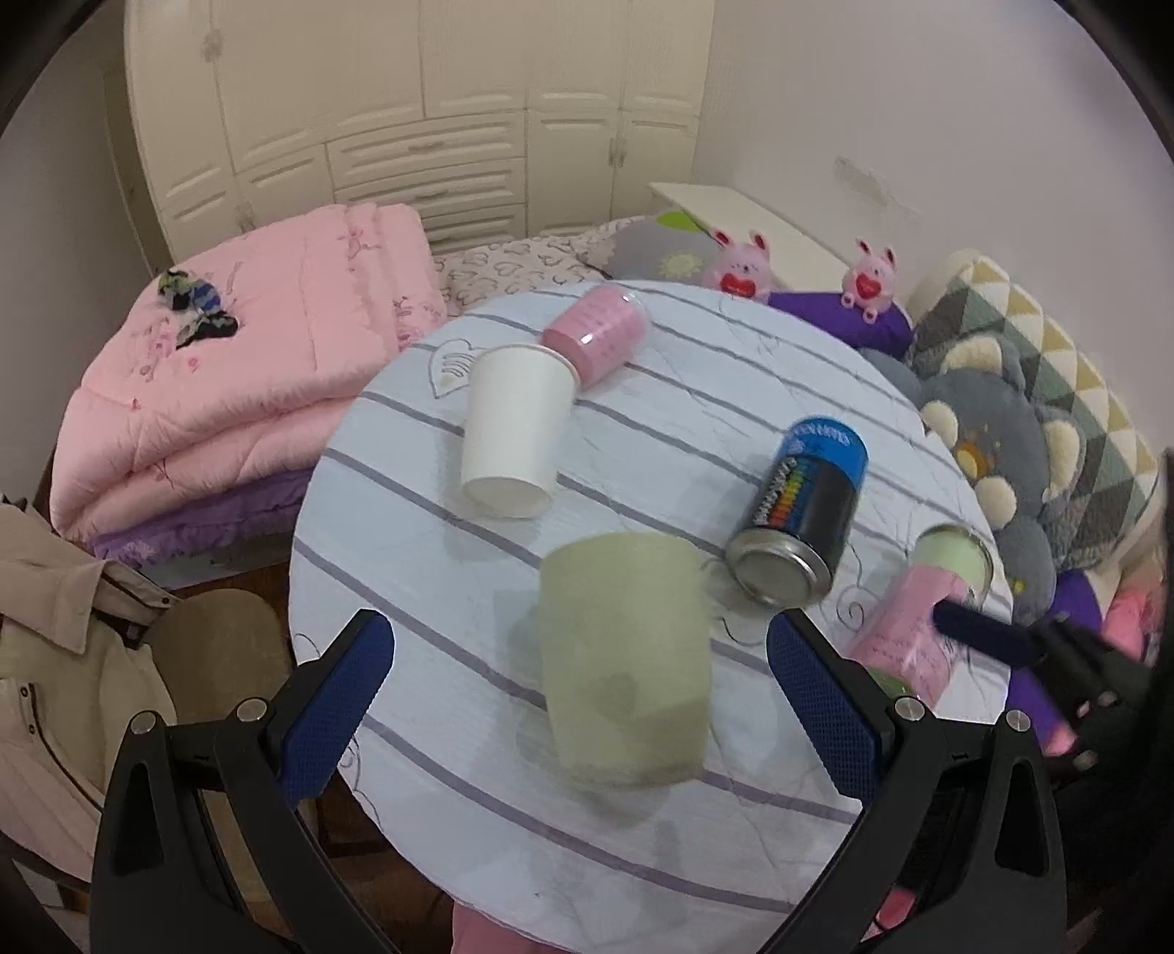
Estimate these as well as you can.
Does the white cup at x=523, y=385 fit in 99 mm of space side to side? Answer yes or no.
Yes
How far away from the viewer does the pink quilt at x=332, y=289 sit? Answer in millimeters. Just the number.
761
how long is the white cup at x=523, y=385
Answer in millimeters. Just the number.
103
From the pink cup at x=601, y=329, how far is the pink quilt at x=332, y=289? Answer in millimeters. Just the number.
738
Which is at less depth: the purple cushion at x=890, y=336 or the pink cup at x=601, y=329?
pink cup
